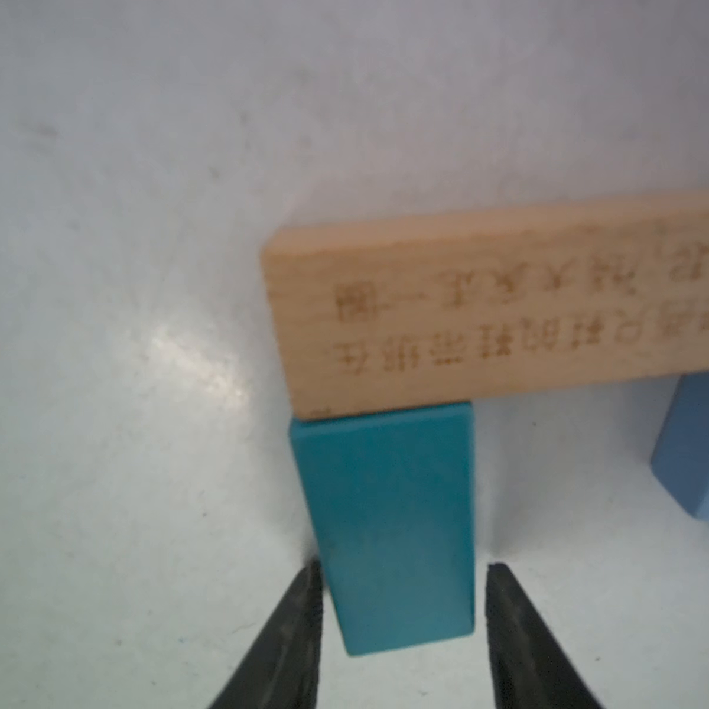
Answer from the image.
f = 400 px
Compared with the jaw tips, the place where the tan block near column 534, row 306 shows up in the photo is higher.
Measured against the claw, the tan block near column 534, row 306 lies right.
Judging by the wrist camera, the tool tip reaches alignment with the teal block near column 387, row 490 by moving up.
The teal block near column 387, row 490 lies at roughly 3 in from the camera.
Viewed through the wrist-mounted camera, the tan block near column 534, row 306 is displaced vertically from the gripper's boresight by 3 in up.
